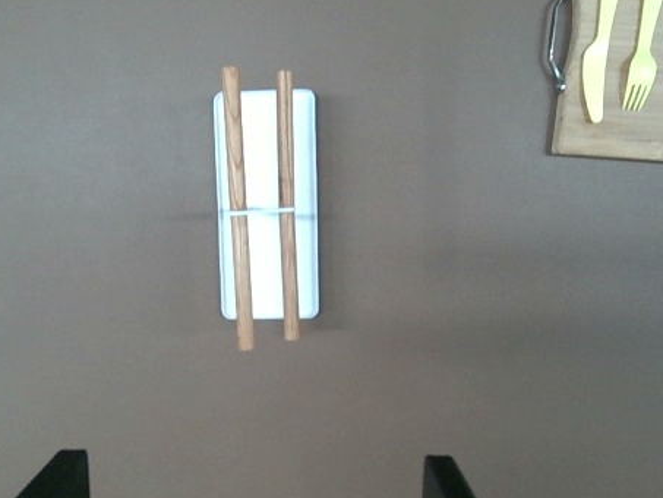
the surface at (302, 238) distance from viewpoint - 603 mm
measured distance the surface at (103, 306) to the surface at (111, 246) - 69 mm
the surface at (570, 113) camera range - 598 mm
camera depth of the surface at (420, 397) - 637 mm
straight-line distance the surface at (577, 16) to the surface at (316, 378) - 460 mm
